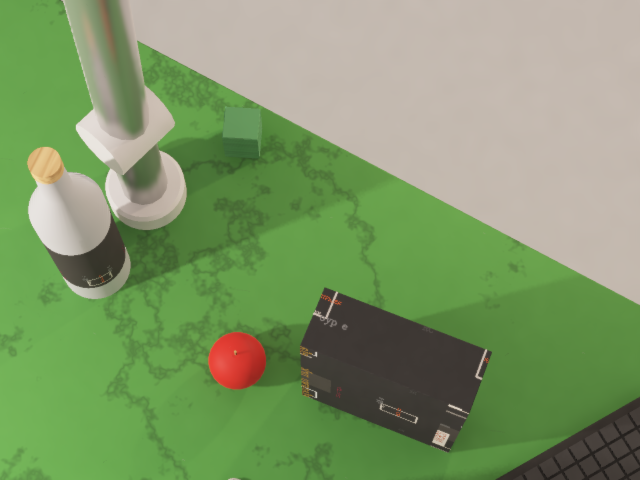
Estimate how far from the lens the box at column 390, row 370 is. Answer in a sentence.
Looking through the camera, the box at column 390, row 370 is about 4.0 ft away.

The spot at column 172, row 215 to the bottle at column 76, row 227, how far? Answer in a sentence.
As the crow flies, the spot at column 172, row 215 to the bottle at column 76, row 227 is 0.7 ft.

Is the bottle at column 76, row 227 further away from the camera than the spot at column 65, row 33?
no

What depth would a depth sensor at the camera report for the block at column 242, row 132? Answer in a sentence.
In camera coordinates, the block at column 242, row 132 has a depth of 4.8 ft.

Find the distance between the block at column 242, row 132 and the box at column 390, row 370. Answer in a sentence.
The Euclidean distance from the block at column 242, row 132 to the box at column 390, row 370 measures 1.2 ft.

